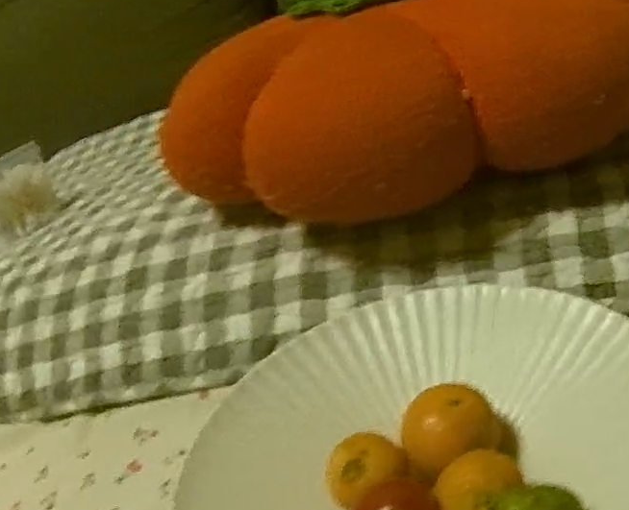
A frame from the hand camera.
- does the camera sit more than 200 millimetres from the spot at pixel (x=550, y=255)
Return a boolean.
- true
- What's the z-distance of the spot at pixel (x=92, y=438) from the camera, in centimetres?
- 42.4 centimetres
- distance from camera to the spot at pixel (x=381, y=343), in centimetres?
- 34.1 centimetres
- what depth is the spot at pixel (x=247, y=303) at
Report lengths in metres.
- 0.410 metres
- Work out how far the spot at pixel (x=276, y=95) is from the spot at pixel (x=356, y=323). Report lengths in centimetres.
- 13.4 centimetres
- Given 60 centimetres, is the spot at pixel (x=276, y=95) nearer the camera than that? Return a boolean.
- true
